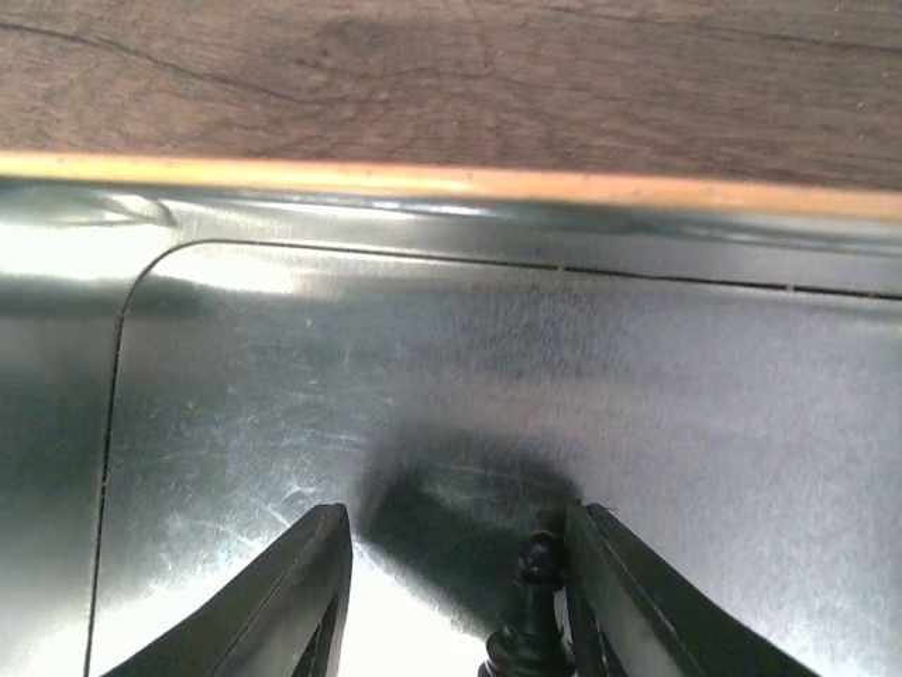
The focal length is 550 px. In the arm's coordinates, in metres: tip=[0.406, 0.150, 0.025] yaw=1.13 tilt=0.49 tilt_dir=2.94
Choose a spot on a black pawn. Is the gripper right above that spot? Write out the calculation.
Black pawn: at (527, 648)
Where the gripper would land: (463, 522)
Offset right in the picture ≈ 0.013 m
Offset up in the picture ≈ -0.020 m
Picture right, in the arm's axes = (cos(yaw), sin(yaw)) = (cos(1.13), sin(1.13)) = (0.427, 0.904)
Picture up, in the arm's axes = (-sin(yaw), cos(yaw)) = (-0.904, 0.427)
Move = offset right · picture right + offset up · picture up = 0.013 · (0.427, 0.904) + (-0.020) · (-0.904, 0.427) = (0.024, 0.003) m
Target = tip + move = (0.406, 0.150) + (0.024, 0.003) = (0.430, 0.153) m
Length of the move = √(0.024² + 0.003²) = 0.024 m
Lined up (within 0.02 m)? 0.024 ≥ 0.02, so no
